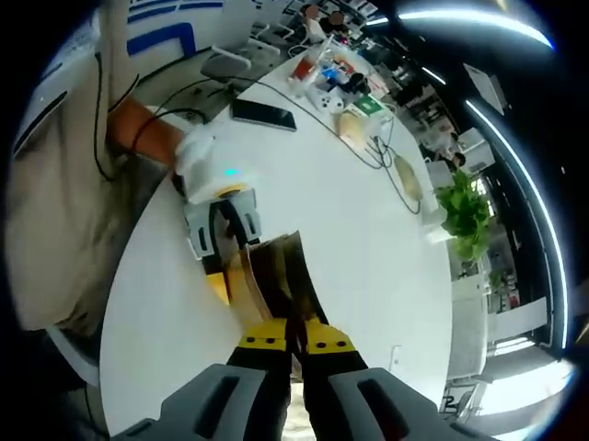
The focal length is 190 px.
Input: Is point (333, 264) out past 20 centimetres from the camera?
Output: yes
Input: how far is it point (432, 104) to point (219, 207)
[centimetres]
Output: 652.4 centimetres
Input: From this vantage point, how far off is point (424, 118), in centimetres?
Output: 420.4 centimetres
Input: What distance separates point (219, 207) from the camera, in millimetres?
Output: 239 millimetres
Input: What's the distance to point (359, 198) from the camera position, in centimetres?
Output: 49.5 centimetres
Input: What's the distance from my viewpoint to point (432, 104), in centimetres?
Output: 398.7 centimetres
